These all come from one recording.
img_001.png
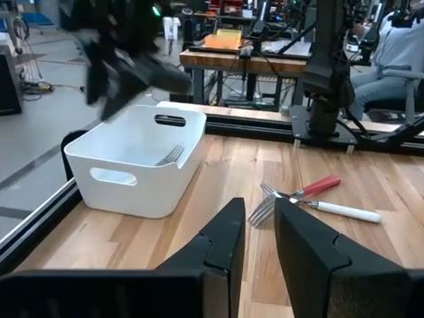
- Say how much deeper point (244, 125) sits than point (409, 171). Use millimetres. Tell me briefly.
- Depth difference is 142 millimeters.
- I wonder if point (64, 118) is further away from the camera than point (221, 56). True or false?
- True.
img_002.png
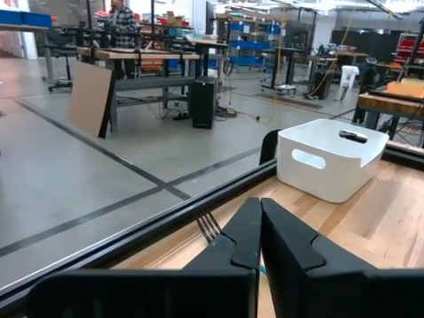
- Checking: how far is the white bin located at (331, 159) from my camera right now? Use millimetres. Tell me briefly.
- Approximately 403 millimeters.
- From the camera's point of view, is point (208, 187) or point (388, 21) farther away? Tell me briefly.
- Point (388, 21) is more distant.
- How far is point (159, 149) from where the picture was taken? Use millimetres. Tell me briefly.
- The camera is 2923 millimeters from point (159, 149).
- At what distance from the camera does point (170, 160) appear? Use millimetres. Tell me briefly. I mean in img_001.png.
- 498 millimeters, roughly.
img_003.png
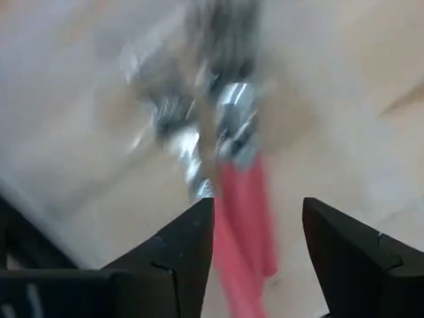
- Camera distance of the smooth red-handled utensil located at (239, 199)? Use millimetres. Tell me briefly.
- I'd say 191 millimeters.
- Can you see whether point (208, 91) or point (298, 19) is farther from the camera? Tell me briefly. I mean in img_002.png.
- point (298, 19)
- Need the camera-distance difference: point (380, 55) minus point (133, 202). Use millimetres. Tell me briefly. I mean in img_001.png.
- About 1146 millimeters further away.
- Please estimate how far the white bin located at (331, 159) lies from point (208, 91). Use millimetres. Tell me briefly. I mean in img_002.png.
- The distance is about 3270 millimeters.
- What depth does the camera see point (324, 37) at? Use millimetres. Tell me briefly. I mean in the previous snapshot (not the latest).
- I'd say 5424 millimeters.
